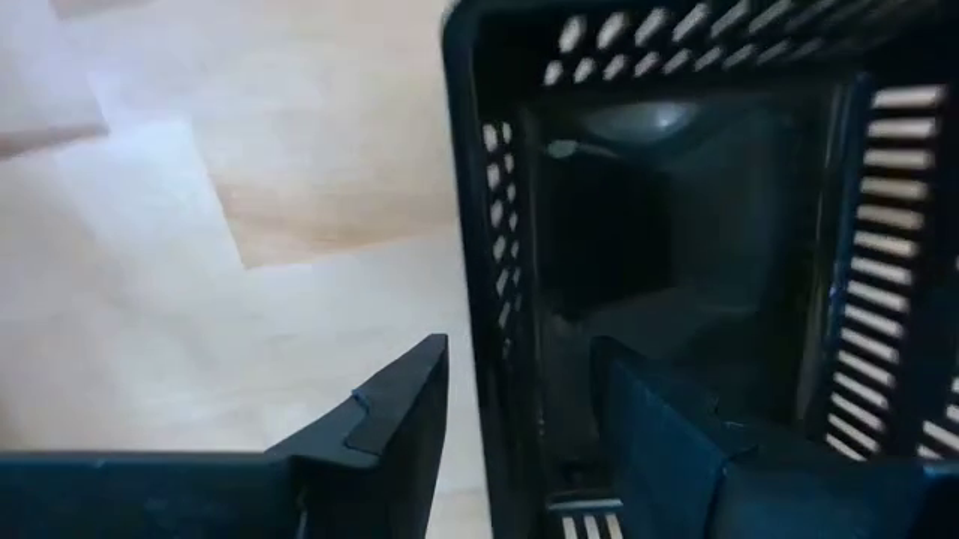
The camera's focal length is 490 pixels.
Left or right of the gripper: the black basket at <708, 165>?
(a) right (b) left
(a) right
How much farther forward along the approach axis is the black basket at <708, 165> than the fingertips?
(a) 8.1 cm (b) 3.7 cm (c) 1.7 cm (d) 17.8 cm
(b) 3.7 cm
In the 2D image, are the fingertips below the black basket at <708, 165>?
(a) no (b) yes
(b) yes
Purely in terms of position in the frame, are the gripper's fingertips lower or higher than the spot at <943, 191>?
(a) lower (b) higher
(a) lower
